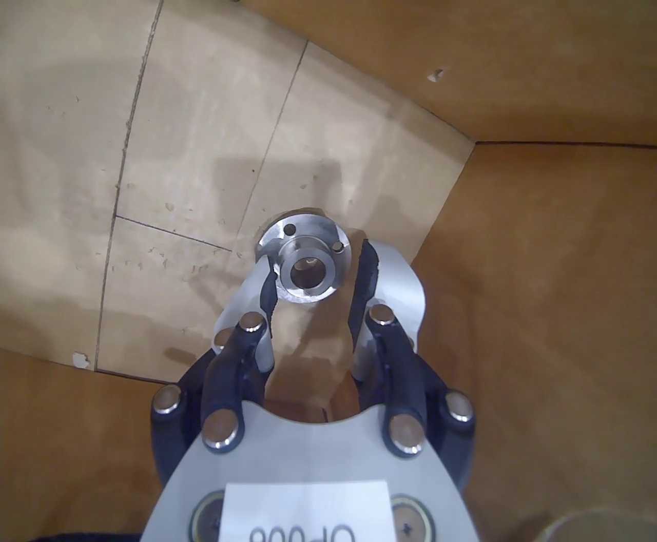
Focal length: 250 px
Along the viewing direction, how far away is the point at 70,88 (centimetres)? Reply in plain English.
In camera coordinates, the point at 70,88 has a depth of 9.6 cm.
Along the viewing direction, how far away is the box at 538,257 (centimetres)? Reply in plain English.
In camera coordinates, the box at 538,257 has a depth of 9.5 cm.
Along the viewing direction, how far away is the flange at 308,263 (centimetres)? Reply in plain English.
In camera coordinates, the flange at 308,263 has a depth of 14.8 cm.
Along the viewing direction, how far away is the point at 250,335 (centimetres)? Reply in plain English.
In camera coordinates, the point at 250,335 has a depth of 8.3 cm.
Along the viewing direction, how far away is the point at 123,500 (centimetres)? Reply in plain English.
In camera coordinates, the point at 123,500 has a depth of 10.8 cm.
